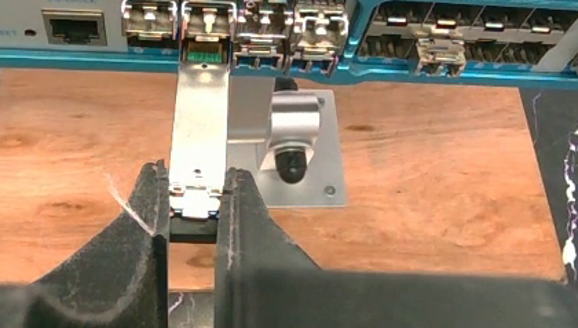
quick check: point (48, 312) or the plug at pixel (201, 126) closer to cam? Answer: point (48, 312)
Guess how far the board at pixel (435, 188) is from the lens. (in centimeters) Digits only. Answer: 48.6
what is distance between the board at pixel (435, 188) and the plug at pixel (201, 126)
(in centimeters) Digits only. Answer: 36.9
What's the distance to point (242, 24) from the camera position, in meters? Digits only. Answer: 0.148
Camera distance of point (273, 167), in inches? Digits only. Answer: 17.7
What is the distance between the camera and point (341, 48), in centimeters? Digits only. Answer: 15.6
